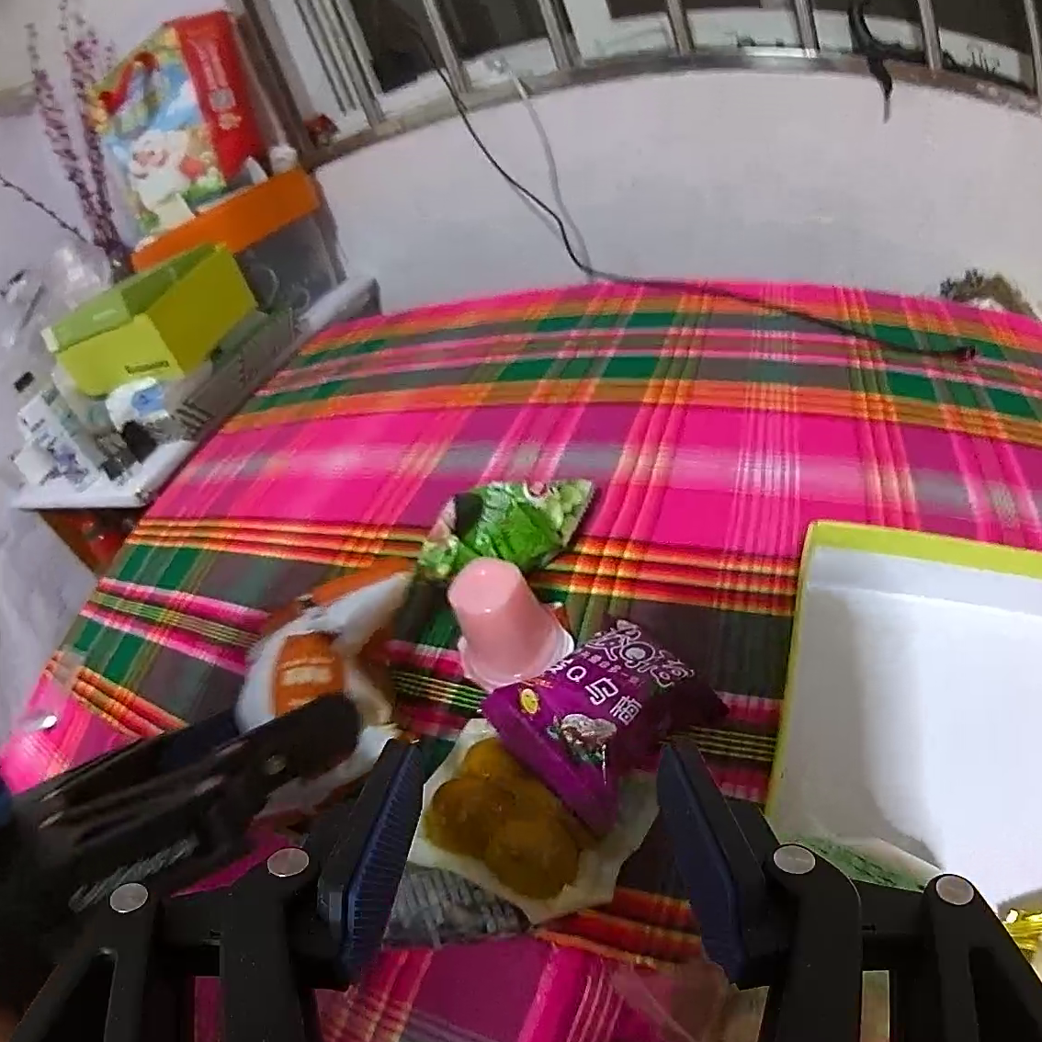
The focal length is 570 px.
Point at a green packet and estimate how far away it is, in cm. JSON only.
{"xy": [507, 526], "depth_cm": 23.2}
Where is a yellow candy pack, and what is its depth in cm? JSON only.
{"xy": [503, 816], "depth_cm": 16.3}
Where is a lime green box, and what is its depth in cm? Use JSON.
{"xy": [158, 324], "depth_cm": 43.1}
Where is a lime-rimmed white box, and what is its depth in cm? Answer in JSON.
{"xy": [962, 678], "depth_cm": 16.2}
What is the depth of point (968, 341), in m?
0.29
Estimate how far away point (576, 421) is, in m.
0.32
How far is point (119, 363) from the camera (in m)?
0.48
